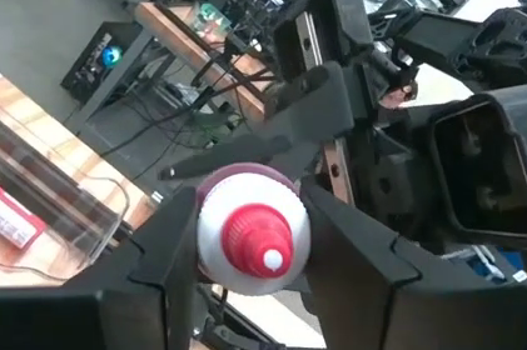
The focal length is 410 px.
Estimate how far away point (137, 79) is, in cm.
252.6
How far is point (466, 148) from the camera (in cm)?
14.8
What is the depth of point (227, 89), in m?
1.681
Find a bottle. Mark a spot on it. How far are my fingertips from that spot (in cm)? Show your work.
Where the fingertips would meet: at (253, 204), depth ≈ 11.0 cm
Bottle: at (253, 229), depth ≈ 8.5 cm
Ahead = object depth - fingertip depth = 8.5 - 11.0 = -2.5 cm
Right of the fingertips ≈ -0.2 cm
Down from the fingertips ≈ 0.1 cm
Straight-line distance = sqrt(ahead^2 + right^2 + down^2) = sqrt((-2.5)^2 + (-0.2)^2 + 0.1^2) = 2.5 cm
